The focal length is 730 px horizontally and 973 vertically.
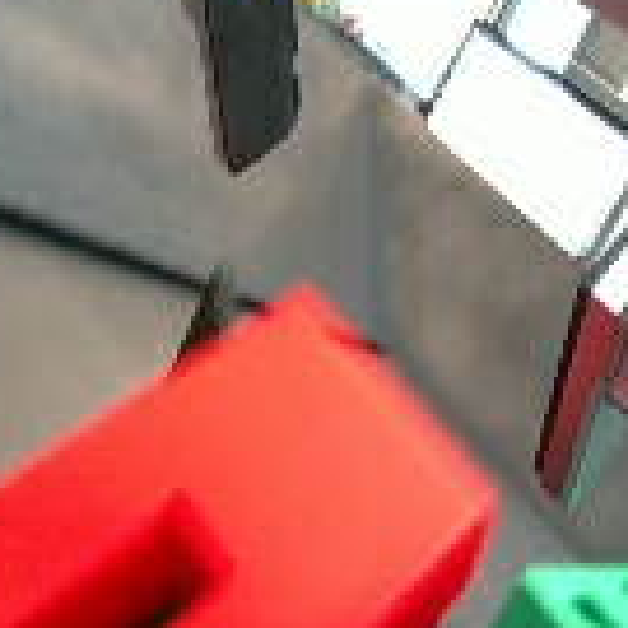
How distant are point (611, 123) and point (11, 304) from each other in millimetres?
2177

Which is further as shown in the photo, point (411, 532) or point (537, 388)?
point (537, 388)

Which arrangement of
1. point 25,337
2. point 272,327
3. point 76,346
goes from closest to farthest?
point 272,327 < point 25,337 < point 76,346

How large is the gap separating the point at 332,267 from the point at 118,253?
221 mm

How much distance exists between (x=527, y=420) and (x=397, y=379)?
4.33 inches

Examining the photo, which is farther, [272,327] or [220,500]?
[272,327]

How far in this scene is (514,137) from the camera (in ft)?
7.561

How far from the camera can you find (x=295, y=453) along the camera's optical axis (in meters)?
0.148

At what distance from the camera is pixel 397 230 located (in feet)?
2.188

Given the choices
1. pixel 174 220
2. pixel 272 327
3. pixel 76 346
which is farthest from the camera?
pixel 174 220

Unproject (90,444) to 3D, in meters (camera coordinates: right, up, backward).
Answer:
(-0.043, -0.019, -0.144)

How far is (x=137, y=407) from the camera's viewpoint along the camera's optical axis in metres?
0.150

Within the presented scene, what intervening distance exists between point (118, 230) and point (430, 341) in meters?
0.314

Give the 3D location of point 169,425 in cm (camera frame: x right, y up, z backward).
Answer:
(-2.9, -1.7, -14.9)

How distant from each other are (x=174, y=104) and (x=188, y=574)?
0.347m

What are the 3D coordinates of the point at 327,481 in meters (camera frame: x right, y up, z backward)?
(0.003, -0.025, -0.144)

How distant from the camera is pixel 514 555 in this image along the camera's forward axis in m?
0.447

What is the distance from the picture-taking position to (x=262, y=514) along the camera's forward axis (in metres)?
0.138

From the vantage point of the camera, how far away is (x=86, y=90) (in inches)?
15.57

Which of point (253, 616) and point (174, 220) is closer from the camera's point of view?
point (253, 616)

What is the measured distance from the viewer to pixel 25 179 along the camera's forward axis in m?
0.352

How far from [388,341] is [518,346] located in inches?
4.54

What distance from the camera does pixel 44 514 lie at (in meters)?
0.133
